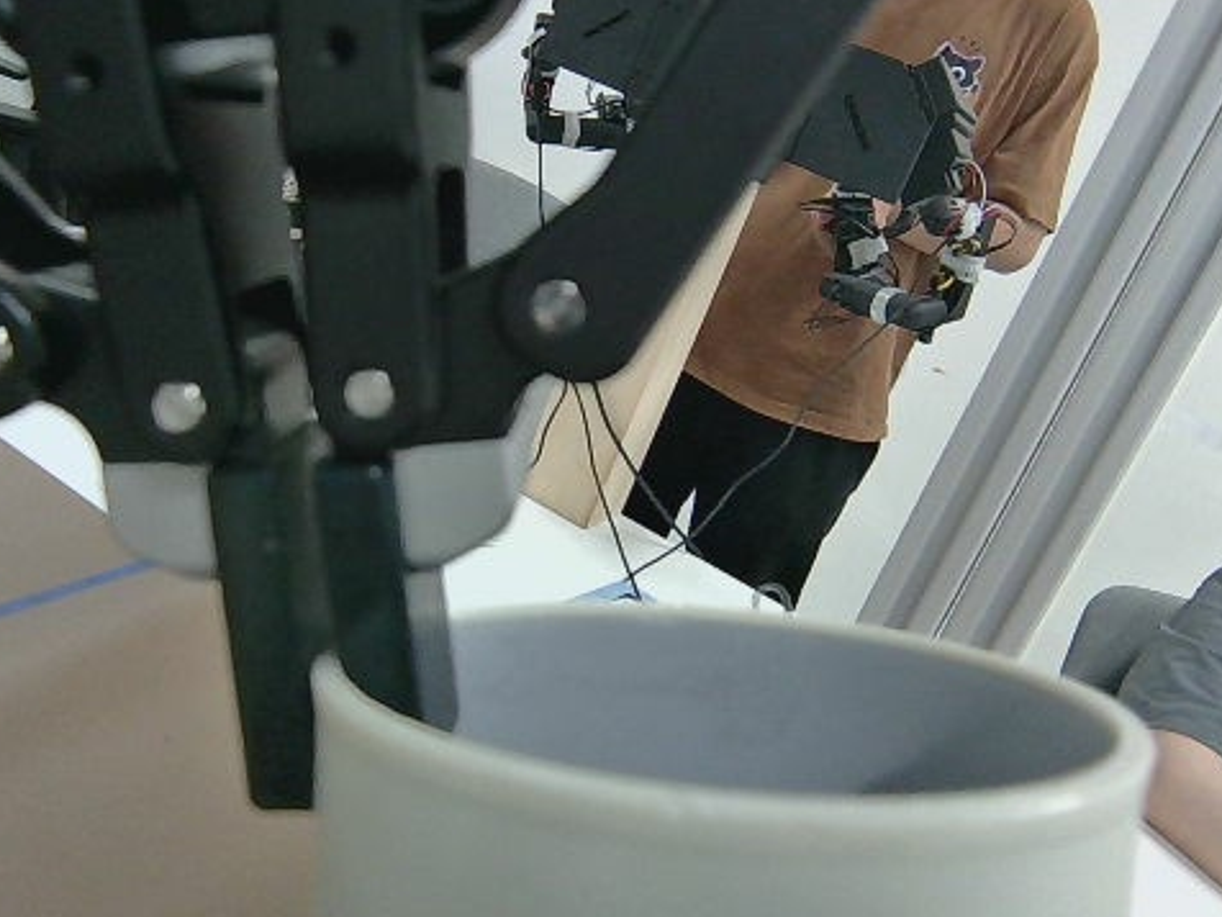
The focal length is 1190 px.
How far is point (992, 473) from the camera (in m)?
0.463
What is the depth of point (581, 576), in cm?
113.8
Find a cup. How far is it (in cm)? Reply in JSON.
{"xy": [679, 812], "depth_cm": 8.2}
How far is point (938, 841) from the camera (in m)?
0.084
